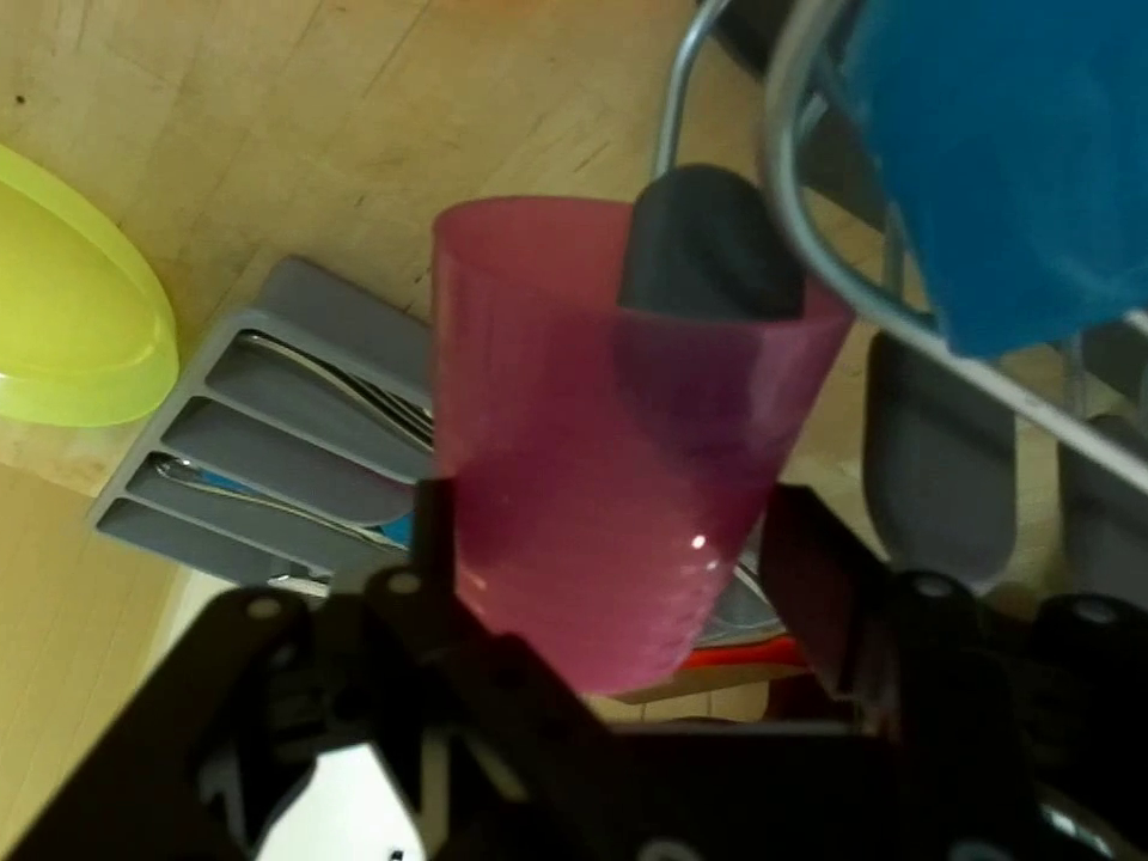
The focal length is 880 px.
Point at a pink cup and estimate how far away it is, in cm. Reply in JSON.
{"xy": [618, 414], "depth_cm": 13.6}
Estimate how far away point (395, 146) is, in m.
0.28
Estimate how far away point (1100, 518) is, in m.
0.19
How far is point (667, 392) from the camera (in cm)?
13.3
